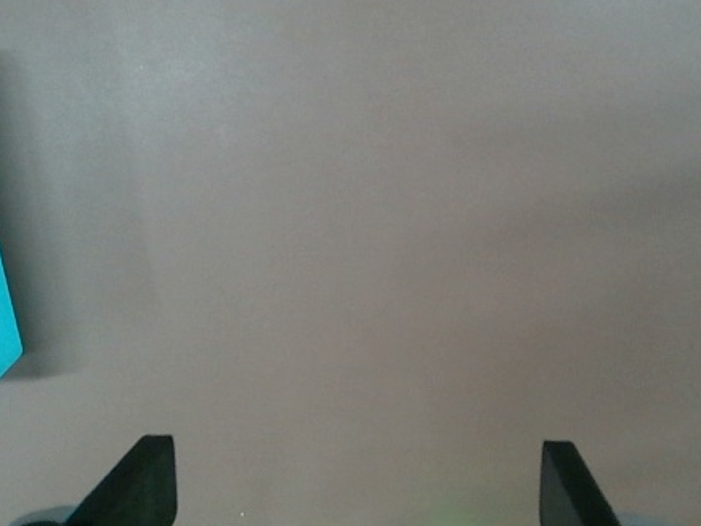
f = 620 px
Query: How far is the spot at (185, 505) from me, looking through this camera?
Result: 73.7 cm
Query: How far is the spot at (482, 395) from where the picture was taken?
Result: 68.6 cm
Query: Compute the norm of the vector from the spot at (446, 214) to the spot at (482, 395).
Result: 21.0 cm
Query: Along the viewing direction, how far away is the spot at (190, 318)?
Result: 67.3 cm
